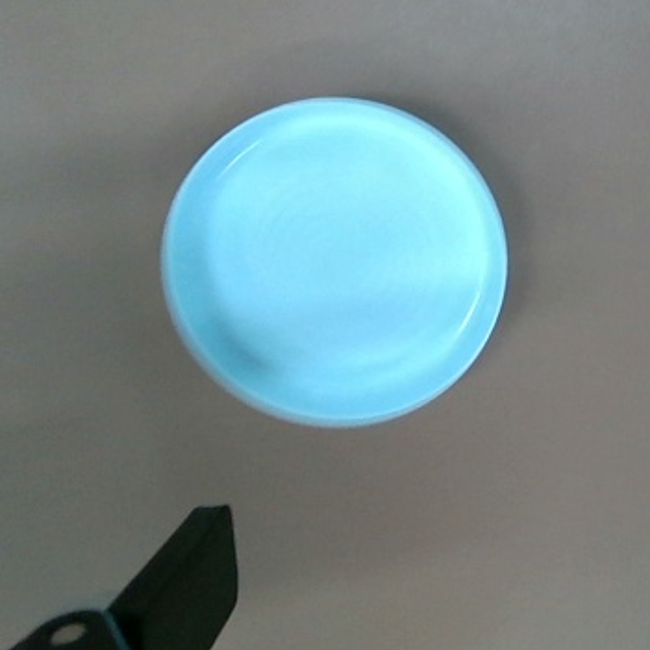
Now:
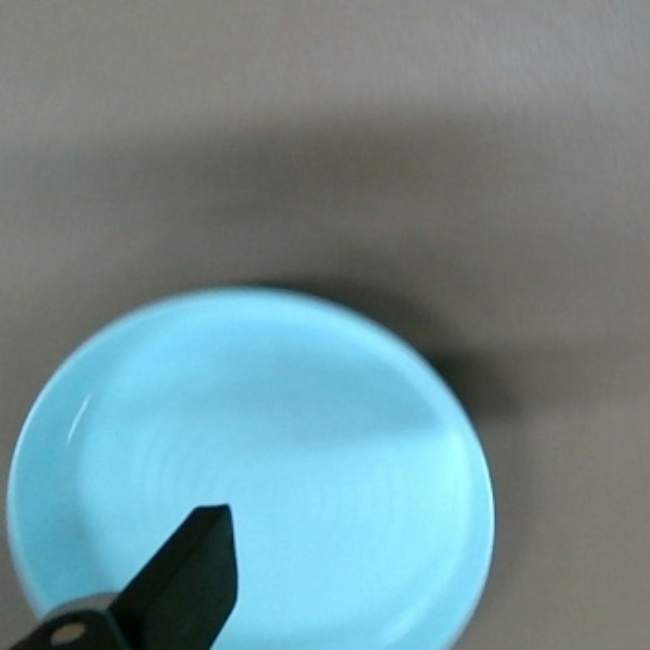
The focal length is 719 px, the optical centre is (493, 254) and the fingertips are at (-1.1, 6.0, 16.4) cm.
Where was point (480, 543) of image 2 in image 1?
[485, 322]
